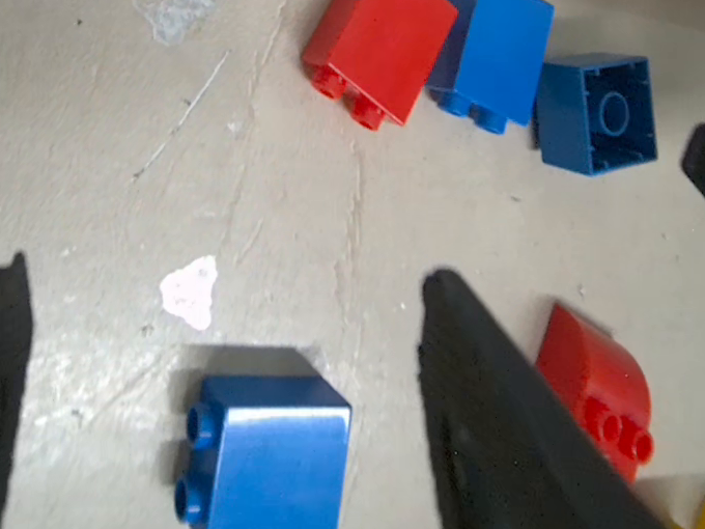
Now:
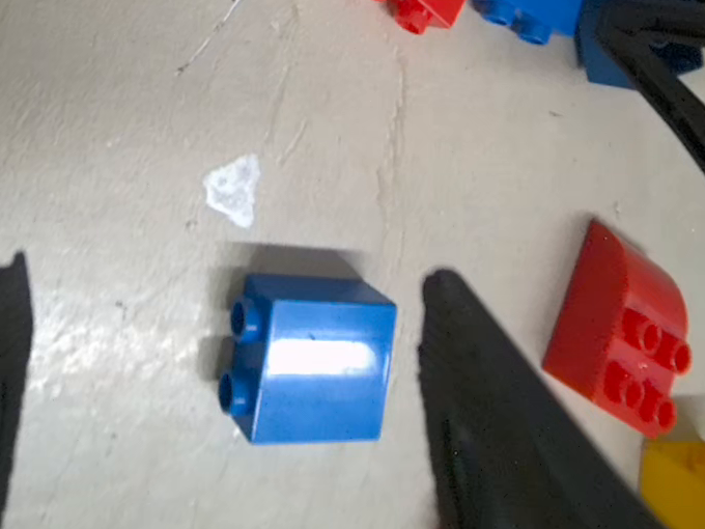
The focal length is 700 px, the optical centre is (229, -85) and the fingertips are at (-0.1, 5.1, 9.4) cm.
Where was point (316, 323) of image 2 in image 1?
[270, 428]
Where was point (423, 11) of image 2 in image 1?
[376, 109]
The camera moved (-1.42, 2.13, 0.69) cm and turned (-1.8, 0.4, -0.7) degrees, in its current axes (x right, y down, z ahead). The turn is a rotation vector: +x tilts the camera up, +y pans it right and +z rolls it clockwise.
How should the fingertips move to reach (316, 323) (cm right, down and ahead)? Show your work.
In image 1: (270, 428)
Lens distortion: small, but non-square pixels can throw off triangulation
Depth by eye ≈ 17.6 cm
Right of the camera ≈ 2.2 cm
Down from the camera ≈ 9.6 cm
Offset = (right, down, depth) - fingertips = (2.2, 9.6, 17.6) - (-0.1, 5.1, 9.4) = (2.3, 4.5, 8.2) cm
If I closed now, would that point be between the fingertips? no
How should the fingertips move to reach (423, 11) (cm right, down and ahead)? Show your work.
In image 1: (376, 109)
Lens distortion: small, but non-square pixels can throw off triangulation
Depth by eye ≈ 19.9 cm
Right of the camera = (x - centre x) · depth / focal length = (423 - 229) · 19.9 / 700 = 5.5 cm
Down from the camera = (y - centre y) · depth / focal length = (11 - (-85)) · 19.9 / 700 = 2.7 cm
Offset = (right, down, depth) - fingertips = (5.5, 2.7, 19.9) - (-0.1, 5.1, 9.4) = (5.6, -2.4, 10.5) cm
If I closed now, would that point be between the fingertips? no
